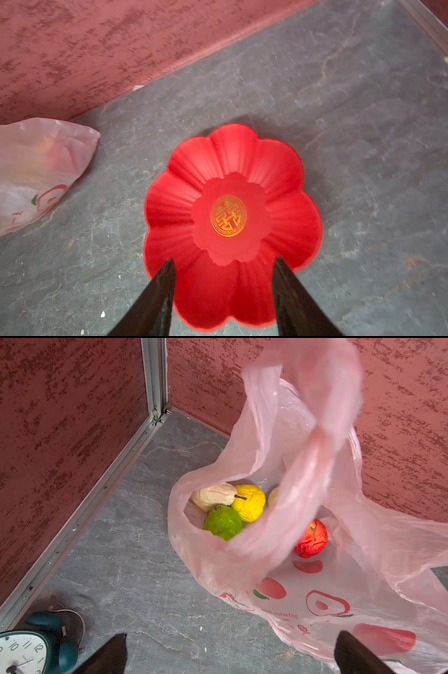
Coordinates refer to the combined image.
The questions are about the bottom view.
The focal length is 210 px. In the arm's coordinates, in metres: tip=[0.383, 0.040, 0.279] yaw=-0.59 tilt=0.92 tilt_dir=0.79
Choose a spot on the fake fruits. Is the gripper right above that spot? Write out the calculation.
Fake fruits: at (249, 501)
Where the gripper would land: (187, 634)
Offset right in the image: about 0.089 m
Offset up in the image: about 0.199 m
Image right, in the arm's axes = (cos(yaw), sin(yaw)) = (cos(-0.59), sin(-0.59)) = (0.831, -0.556)
Image up, in the arm's axes = (-sin(yaw), cos(yaw)) = (0.556, 0.831)
Move = offset right * image right + offset up * image up = 0.089 * (0.831, -0.556) + 0.199 * (0.556, 0.831) = (0.185, 0.116) m
New position = tip + move = (0.383, 0.040) + (0.185, 0.116) = (0.568, 0.156) m
Length of the move = sqrt(0.185^2 + 0.116^2) = 0.218 m
Lined up (within 0.02 m)? 0.218 >= 0.02, so no
